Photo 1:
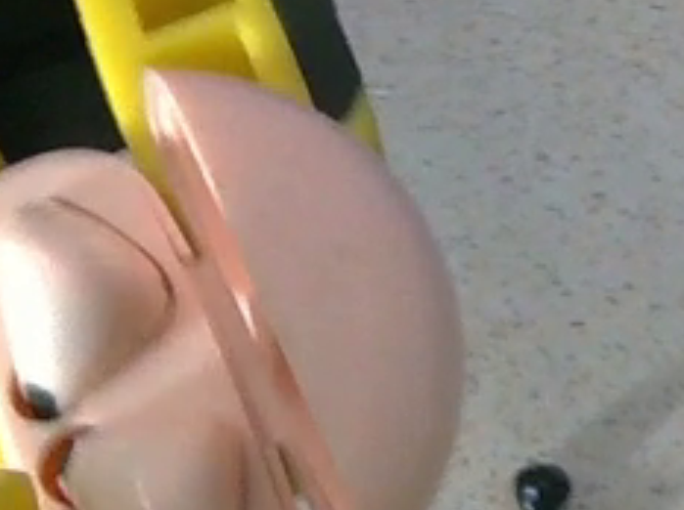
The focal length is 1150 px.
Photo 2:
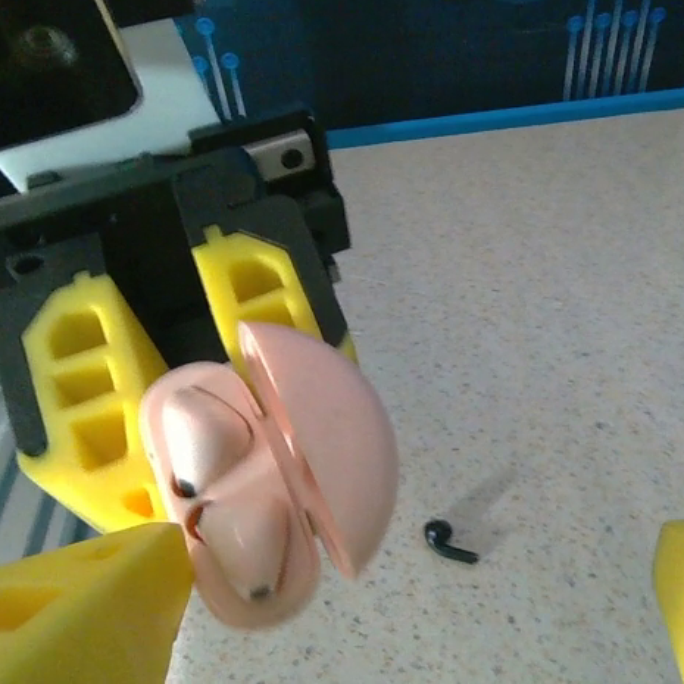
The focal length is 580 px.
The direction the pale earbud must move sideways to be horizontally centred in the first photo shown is right.
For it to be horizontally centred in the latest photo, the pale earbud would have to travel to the right.
